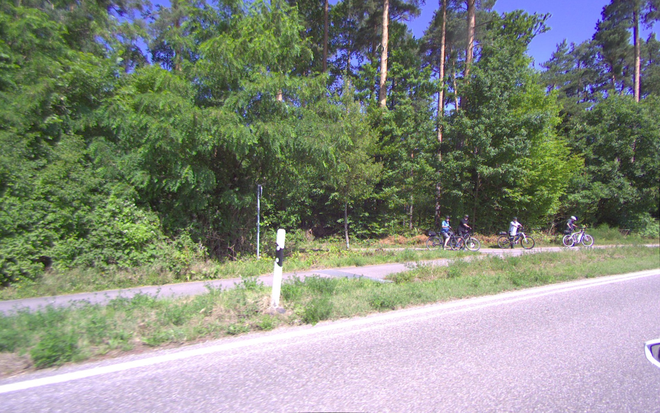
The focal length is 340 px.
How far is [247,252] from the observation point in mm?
11352

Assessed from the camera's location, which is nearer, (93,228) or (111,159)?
(93,228)

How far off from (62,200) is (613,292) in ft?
38.5

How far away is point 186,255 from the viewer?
885 cm

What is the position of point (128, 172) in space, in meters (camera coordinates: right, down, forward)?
(-5.60, -0.97, 9.29)

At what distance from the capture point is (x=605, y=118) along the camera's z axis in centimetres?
2407

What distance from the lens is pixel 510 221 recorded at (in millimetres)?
18631

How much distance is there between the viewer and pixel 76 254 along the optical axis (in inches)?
313

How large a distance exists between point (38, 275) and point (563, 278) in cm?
1124

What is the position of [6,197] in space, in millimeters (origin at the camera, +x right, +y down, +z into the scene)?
(-6842, -226, 7091)

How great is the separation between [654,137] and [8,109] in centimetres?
3289

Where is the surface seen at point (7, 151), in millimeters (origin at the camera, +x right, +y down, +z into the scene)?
(-8051, -1351, 8369)

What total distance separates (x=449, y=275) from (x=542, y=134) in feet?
52.6

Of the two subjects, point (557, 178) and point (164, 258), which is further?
point (557, 178)

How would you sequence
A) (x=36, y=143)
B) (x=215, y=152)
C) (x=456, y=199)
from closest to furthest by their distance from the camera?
(x=36, y=143), (x=215, y=152), (x=456, y=199)

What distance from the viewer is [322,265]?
10.6m

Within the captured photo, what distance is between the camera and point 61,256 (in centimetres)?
759

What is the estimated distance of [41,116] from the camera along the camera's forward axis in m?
9.08

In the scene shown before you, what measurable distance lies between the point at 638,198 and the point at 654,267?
20.8 meters

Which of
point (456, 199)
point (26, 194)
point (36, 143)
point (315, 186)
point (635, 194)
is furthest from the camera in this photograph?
point (635, 194)

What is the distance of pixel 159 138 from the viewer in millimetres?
8706

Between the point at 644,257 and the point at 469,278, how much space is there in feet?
25.1

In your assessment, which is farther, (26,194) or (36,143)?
(36,143)
